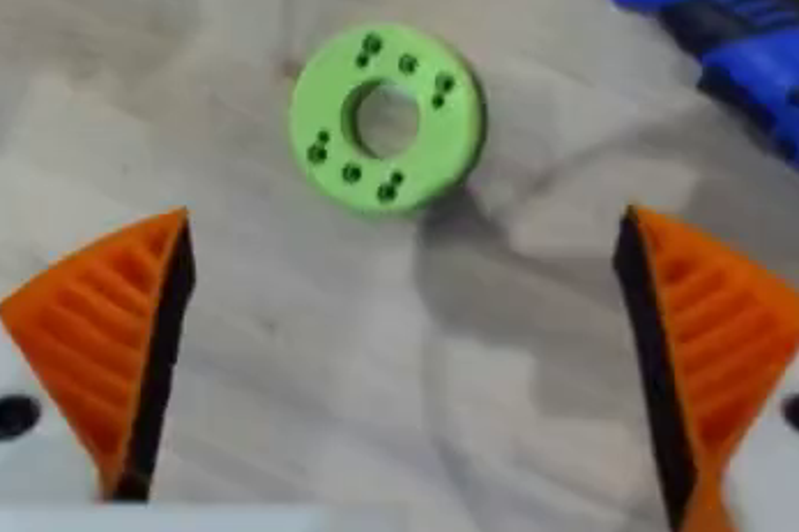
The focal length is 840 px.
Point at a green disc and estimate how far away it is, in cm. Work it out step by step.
Location: (376, 56)
Edge pixels: (317, 52), (451, 186)
Size in the image = sqrt((451 - 317)^2 + (186 - 52)^2) = 190 px
Actual size ≈ 8.8 cm
Depth = focal length * actual size / size in the image = 840 * 8.8 / 190 = 38.9 cm
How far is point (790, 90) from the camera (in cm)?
32.6
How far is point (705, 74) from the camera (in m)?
0.35
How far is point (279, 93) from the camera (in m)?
0.42
